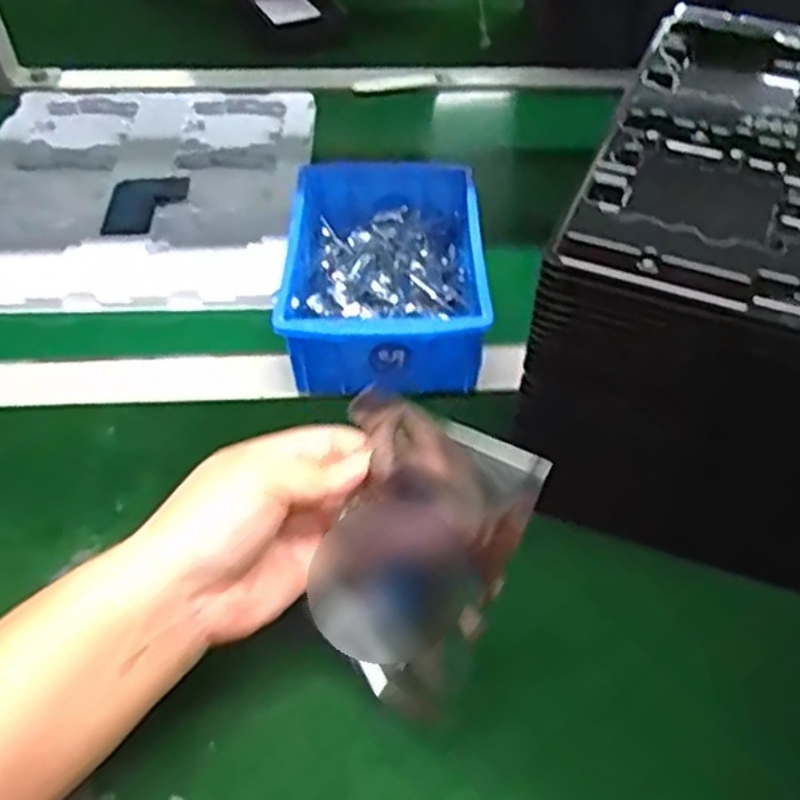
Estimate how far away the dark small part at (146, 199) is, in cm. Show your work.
Endpoints: (101, 236), (189, 179)
Real size ≈ 8.5 cm
Size in the image = √((189 − 101)² + (236 − 179)²) = 105 px
Focal length ≈ 780 px
Depth = focal length × real size ÷ size in the image = 780 × 8.5 ÷ 105 = 63.1 cm
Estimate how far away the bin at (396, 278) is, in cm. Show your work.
Endpoints: (381, 162), (383, 390)
Real size ≈ 16.2 cm
Size in the image = √((383 − 381)² + (390 − 162)²) = 228 px
Depth = focal length × real size ÷ size in the image = 780 × 16.2 ÷ 228 = 55.4 cm
